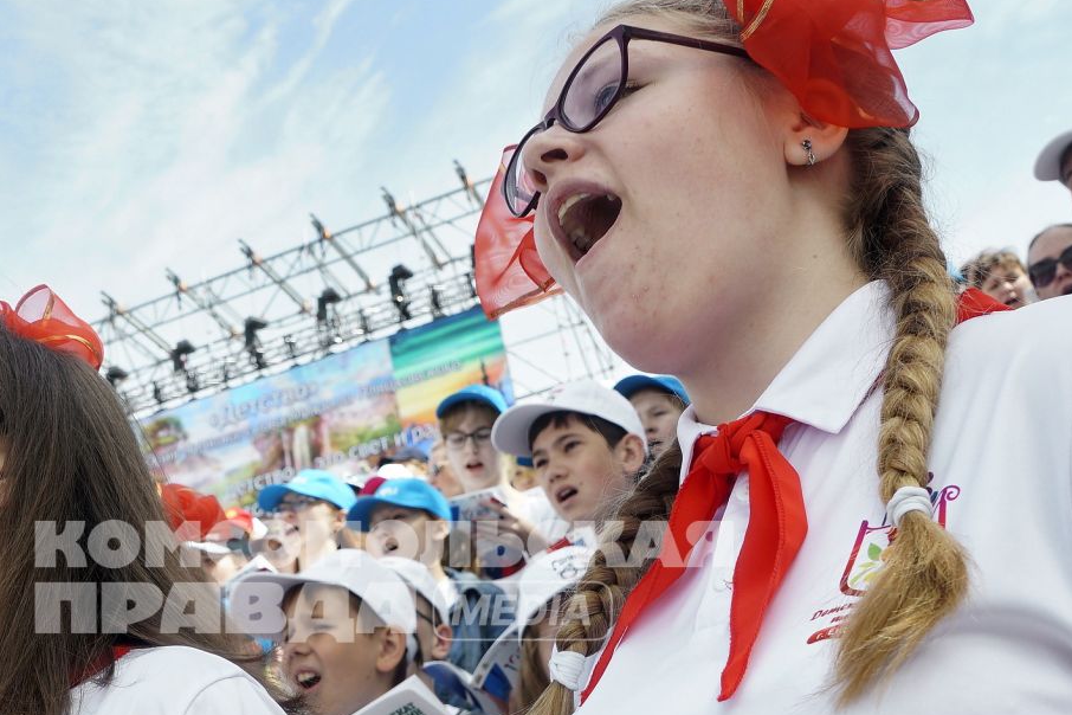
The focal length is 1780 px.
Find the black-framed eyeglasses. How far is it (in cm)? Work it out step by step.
Pixel: (591, 98)
Edge pixels: (499, 185), (677, 33)
Apparent size = √((677 − 499)² + (185 − 33)²) = 234 px
True size ≈ 11.9 cm
Depth = focal length × true size / apparent size = 1780 × 11.9 / 234 = 90.5 cm
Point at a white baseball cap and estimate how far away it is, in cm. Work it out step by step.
Pixel: (334, 571)
Edge pixels: (225, 600), (412, 584)
Apparent size = √((412 − 225)² + (600 − 584)²) = 188 px
True size ≈ 26.9 cm
Depth = focal length × true size / apparent size = 1780 × 26.9 / 188 = 254.7 cm
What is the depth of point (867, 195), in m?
0.897
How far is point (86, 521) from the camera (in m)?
1.155
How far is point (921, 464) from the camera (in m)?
0.721
